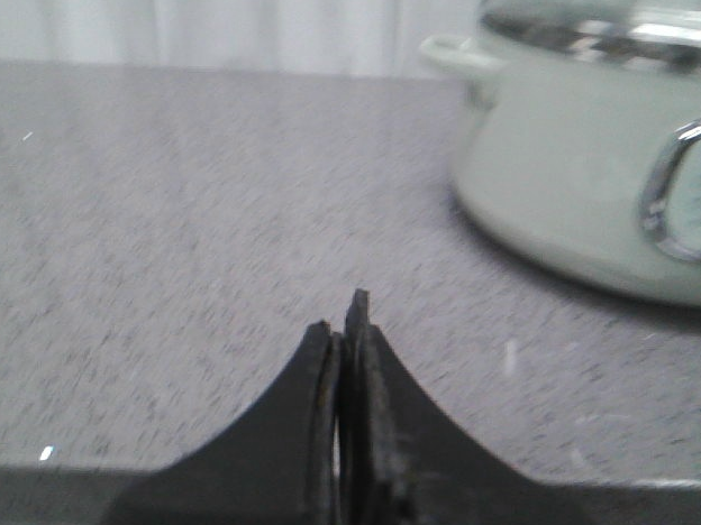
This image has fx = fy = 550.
Say how far the spot at pixel <639, 202> is from the pot at pixel <574, 184>. No need to be exact.
Around 0.03 metres.
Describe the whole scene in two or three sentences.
A speckled grey countertop fills most of the view, with a pale grey-green rounded container that has handles standing at the right. Dark, pointed gripper fingers reach up from the bottom centre. A light panelled surface is visible along the top edge behind the counter.
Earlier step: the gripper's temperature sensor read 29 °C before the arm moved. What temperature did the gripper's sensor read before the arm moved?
The sensor read 29 °C.
Distance of the pot at pixel <574, 184> from the lens? No need to be exact.
0.28 metres.
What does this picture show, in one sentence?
It shows dark gripper fingers in front of a speckled grey counter with a pale green, rounded, pot-like vessel on the right.
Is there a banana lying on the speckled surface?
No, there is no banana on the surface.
i need the depth for the spot at pixel <30, 153>
No need to be exact.
0.48 metres from the camera.
